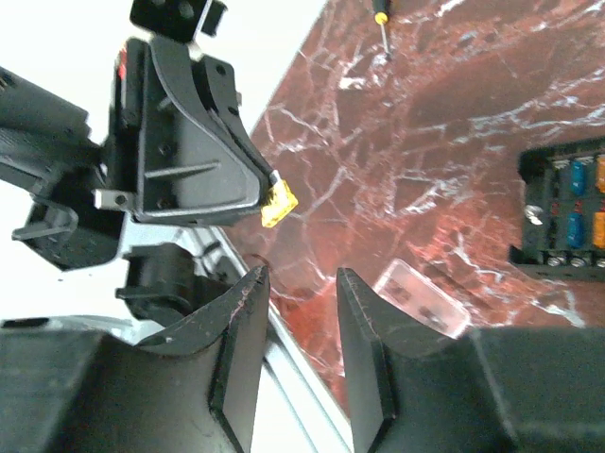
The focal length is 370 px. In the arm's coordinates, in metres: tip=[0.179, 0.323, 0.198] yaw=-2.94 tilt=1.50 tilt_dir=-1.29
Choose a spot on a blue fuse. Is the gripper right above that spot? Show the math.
Blue fuse: pixel (574, 224)
Spot straight below the gripper: (487, 357)
Offset right in the image ~ 0.082 m
Offset up in the image ~ 0.055 m
Image right, in the arm's axes = (cos(yaw), sin(yaw)) = (cos(-2.94), sin(-2.94)) = (-0.980, -0.200)
Image up, in the arm's axes = (-sin(yaw), cos(yaw)) = (0.200, -0.980)
Move = offset right * image right + offset up * image up = 0.082 * (-0.980, -0.200) + 0.055 * (0.200, -0.980) = (-0.069, -0.070) m
New position = tip + move = (0.179, 0.323) + (-0.069, -0.070) = (0.110, 0.253) m
Distance to move = sqrt((-0.069)**2 + (-0.070)**2) = 0.098 m
Lined up (within 0.02 m)? 0.098 >= 0.02, so no
